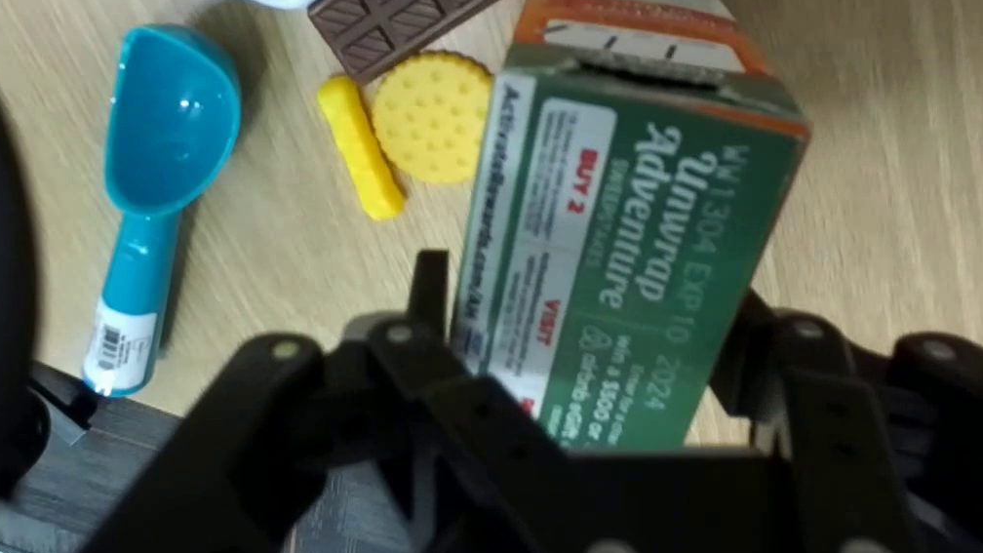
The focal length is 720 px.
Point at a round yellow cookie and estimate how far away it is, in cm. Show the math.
Position in the image: (430, 103)
Edge pixels: (415, 178), (440, 53)
Apparent span = sqrt((440 - 415)^2 + (178 - 53)^2) = 127 px
True span ≈ 4.6 cm
Depth = focal length * true span / apparent span = 720 * 4.6 / 127 = 26.1 cm
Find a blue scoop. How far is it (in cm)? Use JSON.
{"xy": [175, 118], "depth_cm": 25.3}
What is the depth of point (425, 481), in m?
0.102
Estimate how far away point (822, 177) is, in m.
0.234
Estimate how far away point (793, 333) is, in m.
0.125
